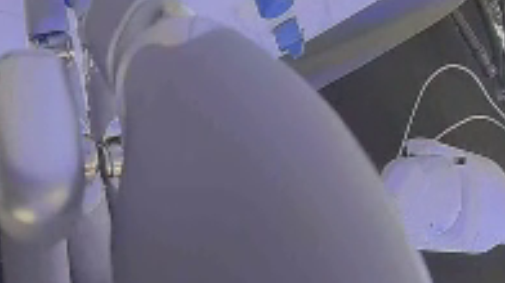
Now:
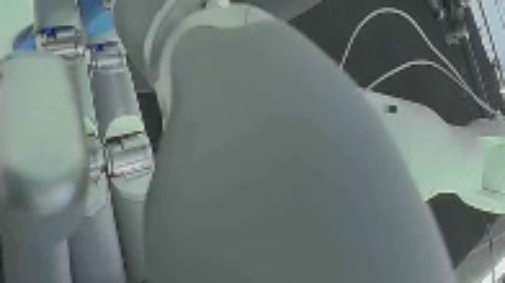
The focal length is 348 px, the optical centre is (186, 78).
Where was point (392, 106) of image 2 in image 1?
[461, 158]
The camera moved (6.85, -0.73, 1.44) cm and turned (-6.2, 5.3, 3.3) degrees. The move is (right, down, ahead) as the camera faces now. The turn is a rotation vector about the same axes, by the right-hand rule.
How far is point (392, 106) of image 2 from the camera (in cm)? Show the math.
Match in image 1: (461, 158)
Lens distortion: too large to triangulate
Depth ≈ 38.3 cm
